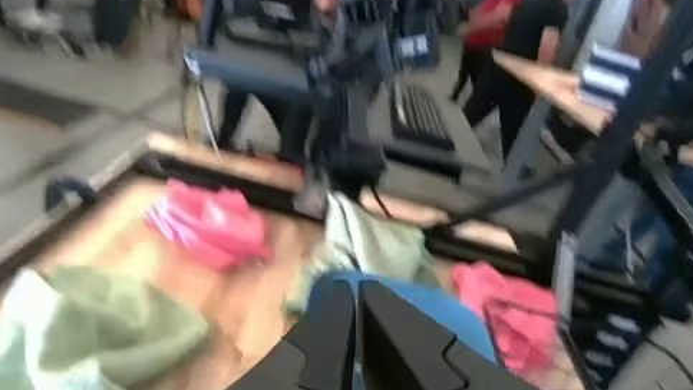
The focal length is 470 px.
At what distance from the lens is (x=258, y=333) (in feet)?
1.767

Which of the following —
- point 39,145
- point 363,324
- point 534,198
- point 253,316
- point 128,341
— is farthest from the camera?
point 39,145

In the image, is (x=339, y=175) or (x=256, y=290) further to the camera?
(x=339, y=175)

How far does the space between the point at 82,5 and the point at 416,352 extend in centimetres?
544.4

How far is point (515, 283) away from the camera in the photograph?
77.2 cm

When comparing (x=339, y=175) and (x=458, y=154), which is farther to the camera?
(x=458, y=154)

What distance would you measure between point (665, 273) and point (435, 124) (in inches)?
23.64

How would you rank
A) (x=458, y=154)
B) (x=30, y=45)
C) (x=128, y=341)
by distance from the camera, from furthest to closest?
(x=30, y=45) → (x=458, y=154) → (x=128, y=341)

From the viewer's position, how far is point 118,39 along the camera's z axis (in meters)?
4.249

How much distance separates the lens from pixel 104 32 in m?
4.190

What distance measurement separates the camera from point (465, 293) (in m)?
0.695

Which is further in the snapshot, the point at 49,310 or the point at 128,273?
the point at 128,273

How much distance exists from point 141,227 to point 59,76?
135.94 inches

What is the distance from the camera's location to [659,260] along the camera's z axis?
867 mm

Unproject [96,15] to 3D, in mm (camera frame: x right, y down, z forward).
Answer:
(-2276, -1640, 4141)

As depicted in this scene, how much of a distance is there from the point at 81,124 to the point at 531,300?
9.593ft

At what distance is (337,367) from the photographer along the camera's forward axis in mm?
64

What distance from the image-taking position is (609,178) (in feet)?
2.418

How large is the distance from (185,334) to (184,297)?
8.7 centimetres

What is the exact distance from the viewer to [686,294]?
2.697ft

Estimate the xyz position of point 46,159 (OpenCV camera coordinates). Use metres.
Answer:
(-1.597, -0.188, 2.367)

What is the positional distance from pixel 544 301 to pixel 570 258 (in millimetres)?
89

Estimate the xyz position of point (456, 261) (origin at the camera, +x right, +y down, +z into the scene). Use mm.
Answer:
(188, 115, 808)
